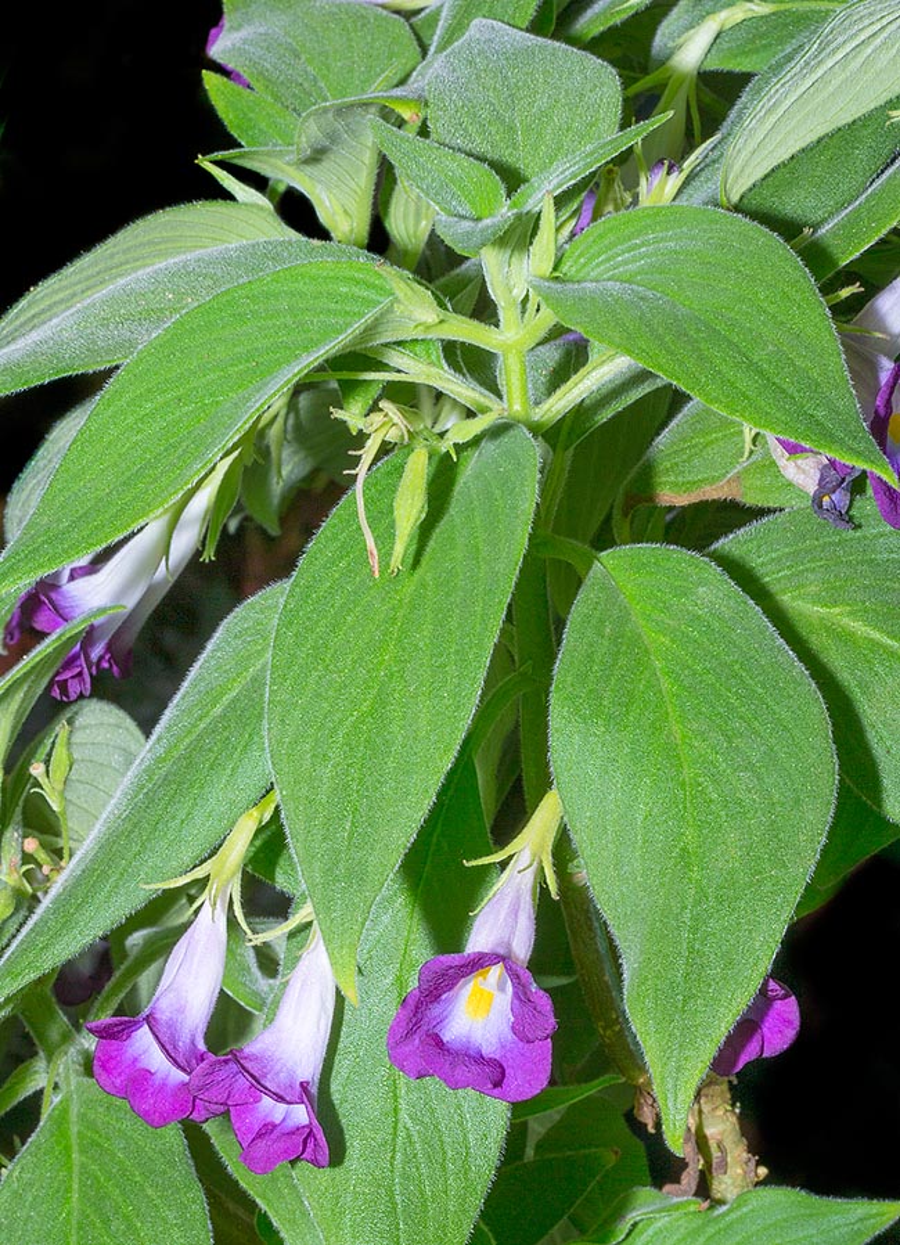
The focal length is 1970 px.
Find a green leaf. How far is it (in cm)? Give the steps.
Position in the image: (688, 795)
Opposite edges: (672, 550), (680, 1140)
Apparent span = sqrt((680 - 672)^2 + (1140 - 550)^2) = 590 px
Actual span ≈ 9.3 cm
Distance from the camera = focal length * actual span / apparent span = 1970 * 9.3 / 590 = 31.1 cm
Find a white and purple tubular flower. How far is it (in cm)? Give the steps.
Position in the image: (482, 1004)
Opposite edges: (457, 1087), (526, 849)
Apparent span = sqrt((526 - 457)^2 + (1087 - 849)^2) = 248 px
Actual span ≈ 4.3 cm
Distance from the camera = focal length * actual span / apparent span = 1970 * 4.3 / 248 = 34.2 cm
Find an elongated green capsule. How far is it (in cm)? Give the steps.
Position in the image: (409, 504)
Opposite edges: (395, 574), (421, 446)
Apparent span = sqrt((421 - 395)^2 + (574 - 446)^2) = 131 px
Actual span ≈ 2.1 cm
Distance from the camera = focal length * actual span / apparent span = 1970 * 2.1 / 131 = 31.6 cm
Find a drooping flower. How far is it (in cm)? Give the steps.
Position in the image: (279, 1072)
Opposite edges: (251, 1169), (317, 934)
Apparent span = sqrt((317 - 251)^2 + (1169 - 934)^2) = 244 px
Actual span ≈ 4.3 cm
Distance from the camera = focal length * actual span / apparent span = 1970 * 4.3 / 244 = 34.7 cm
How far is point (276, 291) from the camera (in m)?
0.312
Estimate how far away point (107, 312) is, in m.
0.329
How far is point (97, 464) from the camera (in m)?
0.301
